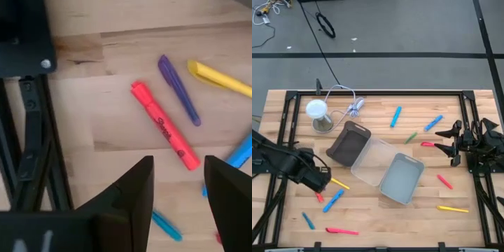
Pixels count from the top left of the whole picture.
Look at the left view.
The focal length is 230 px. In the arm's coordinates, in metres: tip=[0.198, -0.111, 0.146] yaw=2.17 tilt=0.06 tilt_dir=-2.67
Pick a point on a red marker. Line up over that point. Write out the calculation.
Red marker: at (164, 125)
Where the gripper would land: (168, 104)
Gap right in the picture ≈ -0.004 m
Gap up in the picture ≈ -0.022 m
Picture right, in the arm's axes = (cos(yaw), sin(yaw)) = (cos(2.17), sin(2.17)) = (-0.564, 0.826)
Picture up, in the arm's axes = (-sin(yaw), cos(yaw)) = (-0.826, -0.564)
Move = gap right * picture right + gap up * picture up = -0.004 * (-0.564, 0.826) + (-0.022) * (-0.826, -0.564) = (0.020, 0.009) m
Target = tip + move = (0.198, -0.111) + (0.020, 0.009) = (0.218, -0.102) m
Distance to move = sqrt(0.020^2 + 0.009^2) = 0.022 m
Lined up before moving (within 0.02 m)? 0.022 >= 0.02, so no
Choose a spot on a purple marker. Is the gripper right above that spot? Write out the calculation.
Purple marker: at (178, 89)
Where the gripper would land: (168, 104)
Gap right in the picture ≈ 0.011 m
Gap up in the picture ≈ 0.019 m
Picture right, in the arm's axes = (cos(yaw), sin(yaw)) = (cos(2.17), sin(2.17)) = (-0.564, 0.826)
Picture up, in the arm's axes = (-sin(yaw), cos(yaw)) = (-0.826, -0.564)
Move = gap right * picture right + gap up * picture up = 0.011 * (-0.564, 0.826) + 0.019 * (-0.826, -0.564) = (-0.022, -0.002) m
Target = tip + move = (0.198, -0.111) + (-0.022, -0.002) = (0.176, -0.113) m
Distance to move = sqrt((-0.022)^2 + (-0.002)^2) = 0.022 m
Lined up (within 0.02 m)? 0.022 >= 0.02, so no
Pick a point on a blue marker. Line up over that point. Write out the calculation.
Blue marker: at (246, 145)
Where the gripper would land: (168, 104)
Gap right in the picture ≈ 0.090 m
Gap up in the picture ≈ -0.044 m
Picture right, in the arm's axes = (cos(yaw), sin(yaw)) = (cos(2.17), sin(2.17)) = (-0.564, 0.826)
Picture up, in the arm's axes = (-sin(yaw), cos(yaw)) = (-0.826, -0.564)
Move = gap right * picture right + gap up * picture up = 0.090 * (-0.564, 0.826) + (-0.044) * (-0.826, -0.564) = (-0.014, 0.099) m
Target = tip + move = (0.198, -0.111) + (-0.014, 0.099) = (0.184, -0.012) m
Distance to move = sqrt((-0.014)^2 + 0.099^2) = 0.100 m
Lined up before moving (within 0.02 m)? 0.100 >= 0.02, so no
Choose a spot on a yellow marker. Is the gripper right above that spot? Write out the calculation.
Yellow marker: at (242, 87)
Where the gripper would land: (168, 104)
Gap right in the picture ≈ 0.082 m
Gap up in the picture ≈ 0.022 m
Picture right, in the arm's axes = (cos(yaw), sin(yaw)) = (cos(2.17), sin(2.17)) = (-0.564, 0.826)
Picture up, in the arm's axes = (-sin(yaw), cos(yaw)) = (-0.826, -0.564)
Move = gap right * picture right + gap up * picture up = 0.082 * (-0.564, 0.826) + 0.022 * (-0.826, -0.564) = (-0.064, 0.055) m
Target = tip + move = (0.198, -0.111) + (-0.064, 0.055) = (0.134, -0.056) m
Distance to move = sqrt((-0.064)^2 + 0.055^2) = 0.084 m
Lined up (within 0.02 m)? 0.084 >= 0.02, so no
